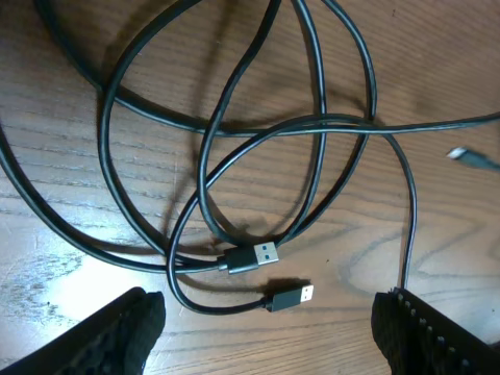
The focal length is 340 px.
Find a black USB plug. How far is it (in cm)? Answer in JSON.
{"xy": [244, 258], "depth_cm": 19.5}
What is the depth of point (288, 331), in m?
0.261
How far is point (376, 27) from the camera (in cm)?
20.3
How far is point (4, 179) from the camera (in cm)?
13.8
